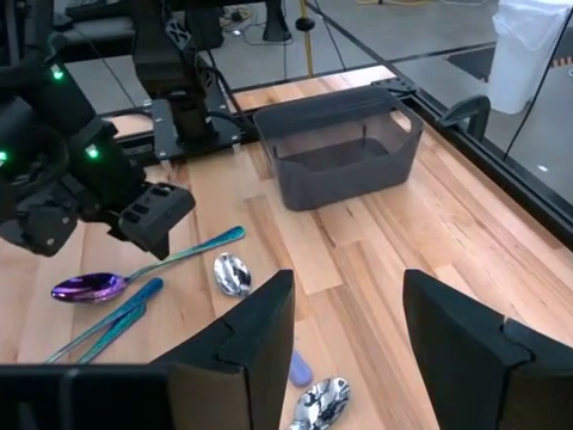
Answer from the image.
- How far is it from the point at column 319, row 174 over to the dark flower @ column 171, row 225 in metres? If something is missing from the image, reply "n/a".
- n/a
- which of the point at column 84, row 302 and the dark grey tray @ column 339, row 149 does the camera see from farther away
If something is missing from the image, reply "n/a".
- The dark grey tray @ column 339, row 149
